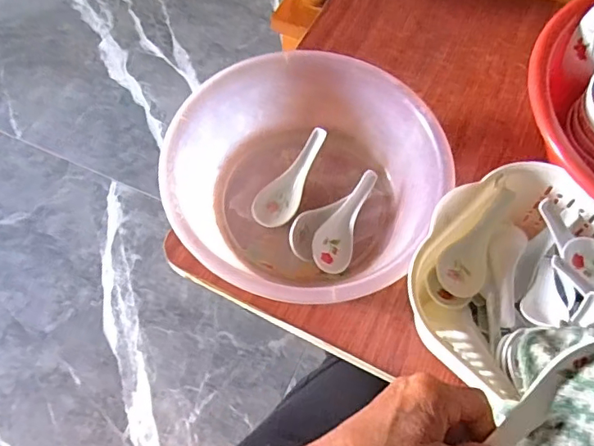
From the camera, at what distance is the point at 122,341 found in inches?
39.30

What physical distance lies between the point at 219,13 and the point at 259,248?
1.049 m

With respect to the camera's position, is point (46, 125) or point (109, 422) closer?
point (109, 422)

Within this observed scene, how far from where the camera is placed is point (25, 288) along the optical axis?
105.7 centimetres

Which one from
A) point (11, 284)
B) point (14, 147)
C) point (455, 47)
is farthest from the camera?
point (14, 147)

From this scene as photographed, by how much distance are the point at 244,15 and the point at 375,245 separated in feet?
3.390

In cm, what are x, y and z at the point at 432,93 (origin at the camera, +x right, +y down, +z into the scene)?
(17.4, -16.6, 66.0)

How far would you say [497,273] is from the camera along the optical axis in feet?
1.600

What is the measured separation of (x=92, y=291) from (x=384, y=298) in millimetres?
712

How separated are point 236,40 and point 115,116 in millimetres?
360

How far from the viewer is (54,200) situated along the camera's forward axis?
3.789 feet

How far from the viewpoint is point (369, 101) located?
1.894 feet

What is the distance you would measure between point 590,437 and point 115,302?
0.915 metres

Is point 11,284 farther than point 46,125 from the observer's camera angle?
No

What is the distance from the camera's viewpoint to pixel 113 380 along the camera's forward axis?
968 mm

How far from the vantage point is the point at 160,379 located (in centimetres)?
96.0

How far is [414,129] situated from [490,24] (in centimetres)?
27.8

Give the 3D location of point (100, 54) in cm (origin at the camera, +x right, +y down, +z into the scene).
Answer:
(-51.5, -44.1, 134.6)

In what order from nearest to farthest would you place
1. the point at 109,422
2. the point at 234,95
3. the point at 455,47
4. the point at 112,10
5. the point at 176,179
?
the point at 176,179
the point at 234,95
the point at 455,47
the point at 109,422
the point at 112,10

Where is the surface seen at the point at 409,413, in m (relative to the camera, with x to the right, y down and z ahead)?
(0.061, 0.103, 0.278)

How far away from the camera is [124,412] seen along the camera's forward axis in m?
0.941

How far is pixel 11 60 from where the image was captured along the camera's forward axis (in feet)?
4.375
